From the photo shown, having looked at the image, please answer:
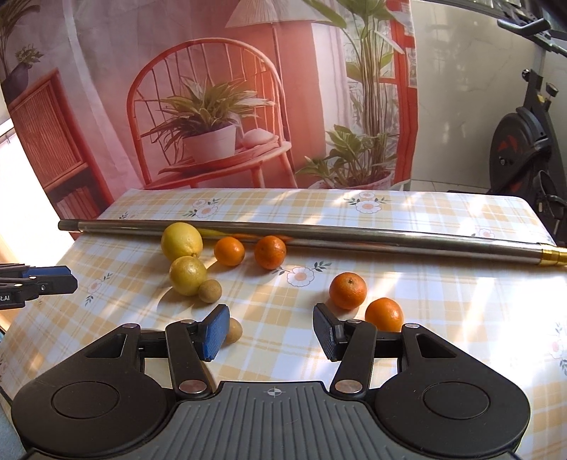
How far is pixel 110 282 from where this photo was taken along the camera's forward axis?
0.353 m

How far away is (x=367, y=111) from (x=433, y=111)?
1.956 ft

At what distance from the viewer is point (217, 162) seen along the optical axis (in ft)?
2.234

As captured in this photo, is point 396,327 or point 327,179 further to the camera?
point 327,179

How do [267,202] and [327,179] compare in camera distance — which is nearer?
[267,202]

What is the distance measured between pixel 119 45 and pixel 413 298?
0.749 m

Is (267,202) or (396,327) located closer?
(396,327)

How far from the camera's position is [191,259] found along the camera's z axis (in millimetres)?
298

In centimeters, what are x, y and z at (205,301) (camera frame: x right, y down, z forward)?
(-7.4, 6.0, 28.7)

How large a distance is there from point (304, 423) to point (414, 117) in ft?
3.243

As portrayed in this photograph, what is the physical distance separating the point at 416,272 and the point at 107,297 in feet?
1.357

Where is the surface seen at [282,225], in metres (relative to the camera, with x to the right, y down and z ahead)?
(0.014, -0.027, 0.329)

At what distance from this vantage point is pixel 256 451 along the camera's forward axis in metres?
0.038

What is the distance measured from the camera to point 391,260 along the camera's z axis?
0.290m

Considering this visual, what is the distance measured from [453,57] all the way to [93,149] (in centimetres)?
144.1

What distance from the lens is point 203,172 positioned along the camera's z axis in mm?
691

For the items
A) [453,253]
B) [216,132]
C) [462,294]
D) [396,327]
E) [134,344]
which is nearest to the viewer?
[134,344]

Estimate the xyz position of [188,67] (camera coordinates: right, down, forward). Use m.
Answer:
(-0.198, -0.433, 0.503)

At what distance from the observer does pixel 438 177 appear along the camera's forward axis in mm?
1173

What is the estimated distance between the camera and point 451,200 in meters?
0.358

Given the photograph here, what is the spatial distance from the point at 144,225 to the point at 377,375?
39.8cm

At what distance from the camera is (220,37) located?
0.475 m

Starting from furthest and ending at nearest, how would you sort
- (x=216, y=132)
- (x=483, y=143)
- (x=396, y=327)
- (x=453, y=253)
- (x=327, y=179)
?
(x=483, y=143), (x=327, y=179), (x=216, y=132), (x=453, y=253), (x=396, y=327)
